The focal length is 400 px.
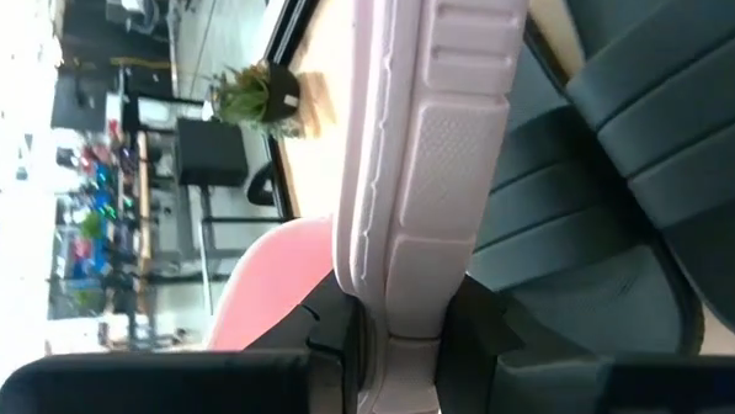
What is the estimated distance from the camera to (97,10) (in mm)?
4461

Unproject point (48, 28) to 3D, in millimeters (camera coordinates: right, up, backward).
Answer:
(-3285, 1833, -4012)

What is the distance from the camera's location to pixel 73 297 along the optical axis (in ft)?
12.030

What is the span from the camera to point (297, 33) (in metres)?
0.645

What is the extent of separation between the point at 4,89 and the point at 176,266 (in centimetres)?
237.8

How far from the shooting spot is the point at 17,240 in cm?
355.1

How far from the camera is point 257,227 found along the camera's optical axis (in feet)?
12.330

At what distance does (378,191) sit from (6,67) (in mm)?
5267

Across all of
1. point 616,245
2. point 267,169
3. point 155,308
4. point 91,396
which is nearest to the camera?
point 91,396

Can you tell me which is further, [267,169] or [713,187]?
[267,169]

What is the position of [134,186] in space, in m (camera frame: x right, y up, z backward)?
(-2.194, 0.192, -3.705)

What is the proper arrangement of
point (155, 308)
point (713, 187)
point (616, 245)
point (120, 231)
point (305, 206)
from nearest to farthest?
point (713, 187), point (616, 245), point (305, 206), point (120, 231), point (155, 308)

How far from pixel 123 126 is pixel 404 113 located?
4592 millimetres

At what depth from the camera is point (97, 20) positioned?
4417mm

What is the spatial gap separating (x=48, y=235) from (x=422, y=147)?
15.394 feet

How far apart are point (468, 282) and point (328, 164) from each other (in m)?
0.486

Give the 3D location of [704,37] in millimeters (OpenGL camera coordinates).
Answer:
(104, 52, -123)

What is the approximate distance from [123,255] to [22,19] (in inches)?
102.96

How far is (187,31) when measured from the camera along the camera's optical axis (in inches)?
214.28

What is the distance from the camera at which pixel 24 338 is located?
11.415 feet

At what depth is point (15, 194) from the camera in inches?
141.89

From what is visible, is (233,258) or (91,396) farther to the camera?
(233,258)

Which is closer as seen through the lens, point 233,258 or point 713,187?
point 713,187
